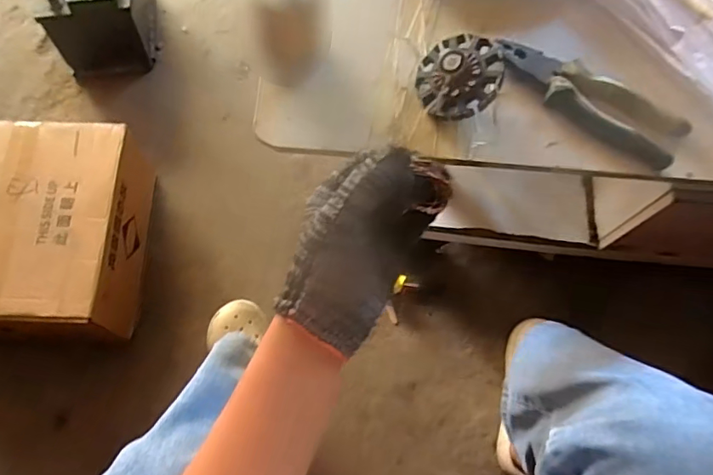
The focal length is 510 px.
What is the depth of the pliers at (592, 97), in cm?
47.2
